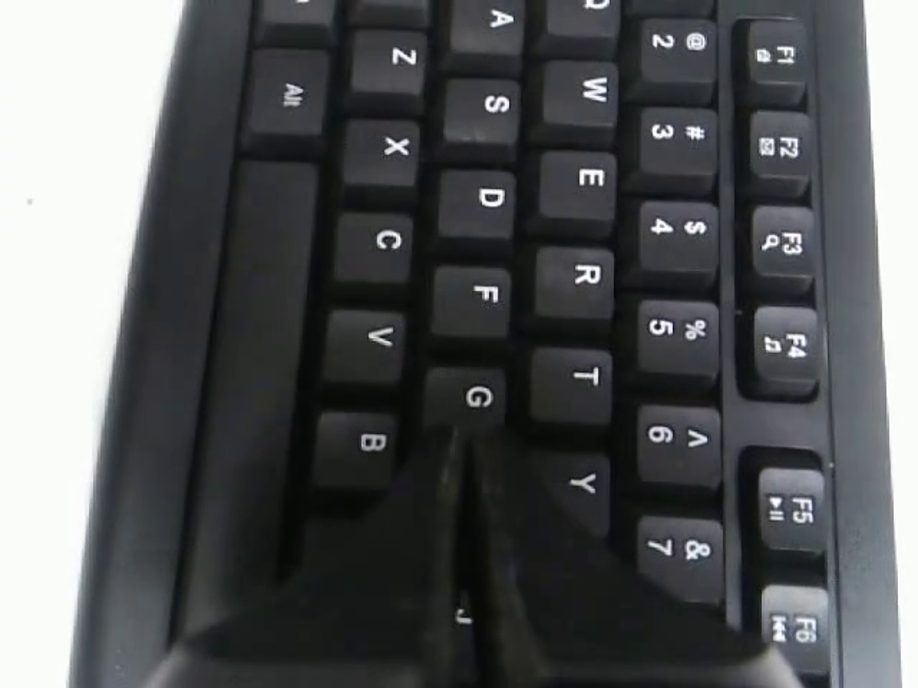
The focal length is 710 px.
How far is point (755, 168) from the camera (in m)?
0.14
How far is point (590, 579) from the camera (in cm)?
7.0
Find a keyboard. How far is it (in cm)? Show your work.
Location: (571, 222)
Edge pixels: (121, 344), (879, 344)
Size in pixels = 879 − 121 = 758 px
Physical size ≈ 14.4 cm
Distance = focal length × physical size / size in pixels = 710 × 14.4 / 758 = 13.5 cm
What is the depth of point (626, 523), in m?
0.12
